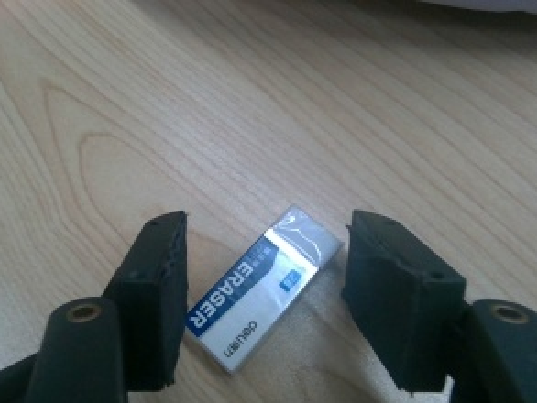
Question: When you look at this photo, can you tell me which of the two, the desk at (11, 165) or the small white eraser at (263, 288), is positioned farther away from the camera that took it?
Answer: The desk.

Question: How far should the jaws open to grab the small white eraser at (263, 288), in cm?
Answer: 1.7 centimeters.

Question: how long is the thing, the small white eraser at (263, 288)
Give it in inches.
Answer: 1.7 inches.

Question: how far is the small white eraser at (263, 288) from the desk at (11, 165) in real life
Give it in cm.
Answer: 9.2 centimeters.

